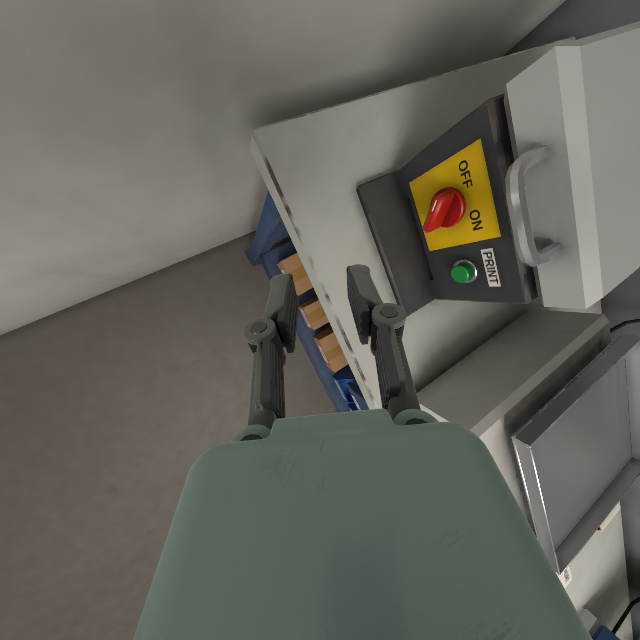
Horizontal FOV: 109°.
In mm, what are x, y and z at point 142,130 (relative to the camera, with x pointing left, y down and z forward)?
(214, -229, 273)

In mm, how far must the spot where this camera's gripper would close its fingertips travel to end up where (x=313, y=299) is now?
803

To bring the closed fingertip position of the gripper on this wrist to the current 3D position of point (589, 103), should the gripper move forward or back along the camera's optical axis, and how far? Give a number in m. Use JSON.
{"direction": "forward", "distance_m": 0.024}

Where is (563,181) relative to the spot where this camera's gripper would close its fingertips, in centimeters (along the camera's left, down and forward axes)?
(-19.1, -9.7, 4.4)

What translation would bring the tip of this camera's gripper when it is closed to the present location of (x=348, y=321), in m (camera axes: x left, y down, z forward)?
(-0.040, 0.015, 0.194)

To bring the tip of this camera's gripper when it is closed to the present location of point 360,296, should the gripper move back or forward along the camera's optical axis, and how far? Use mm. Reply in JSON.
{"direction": "back", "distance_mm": 22}

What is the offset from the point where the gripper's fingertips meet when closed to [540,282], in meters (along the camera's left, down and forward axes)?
(-0.218, -0.025, 0.090)

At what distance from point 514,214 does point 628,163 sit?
10.7cm

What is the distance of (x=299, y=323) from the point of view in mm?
955

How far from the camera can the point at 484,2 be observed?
0.326 meters

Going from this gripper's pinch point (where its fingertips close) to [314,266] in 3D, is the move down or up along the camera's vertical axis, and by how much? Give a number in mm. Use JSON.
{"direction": "up", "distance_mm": 59}

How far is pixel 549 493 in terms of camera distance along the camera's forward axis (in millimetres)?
322

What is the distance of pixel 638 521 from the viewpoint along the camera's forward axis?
748 mm

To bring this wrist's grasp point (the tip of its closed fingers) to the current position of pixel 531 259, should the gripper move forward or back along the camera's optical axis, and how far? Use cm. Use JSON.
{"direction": "forward", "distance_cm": 5.3}

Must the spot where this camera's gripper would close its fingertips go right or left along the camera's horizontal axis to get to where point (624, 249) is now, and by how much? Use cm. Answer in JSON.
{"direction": "right", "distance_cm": 26.7}

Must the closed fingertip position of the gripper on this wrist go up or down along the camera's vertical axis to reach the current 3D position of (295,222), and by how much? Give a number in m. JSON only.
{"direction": "up", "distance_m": 0.111}

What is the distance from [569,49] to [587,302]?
0.615 feet

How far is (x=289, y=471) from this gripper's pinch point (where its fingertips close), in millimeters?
98

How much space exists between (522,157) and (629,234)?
5.15 inches

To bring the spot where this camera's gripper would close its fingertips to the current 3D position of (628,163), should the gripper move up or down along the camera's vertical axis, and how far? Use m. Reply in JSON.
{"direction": "up", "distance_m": 0.116}
